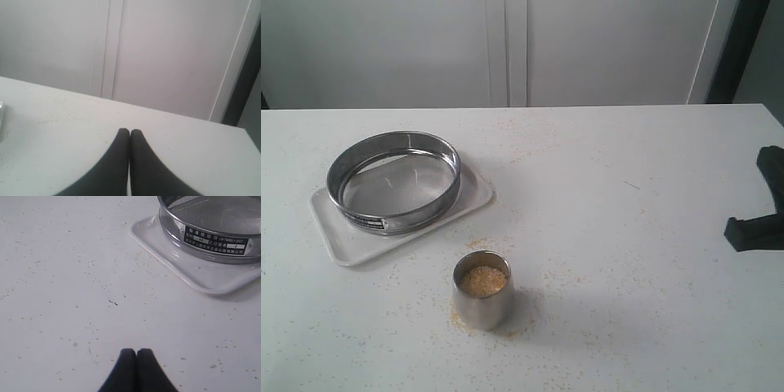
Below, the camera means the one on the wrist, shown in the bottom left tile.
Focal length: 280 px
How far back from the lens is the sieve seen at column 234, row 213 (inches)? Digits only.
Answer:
16.9
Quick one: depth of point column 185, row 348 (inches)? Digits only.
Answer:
10.6
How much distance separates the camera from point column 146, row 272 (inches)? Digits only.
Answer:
14.1
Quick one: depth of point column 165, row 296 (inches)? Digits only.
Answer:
12.8
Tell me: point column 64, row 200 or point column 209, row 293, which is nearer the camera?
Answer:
point column 209, row 293
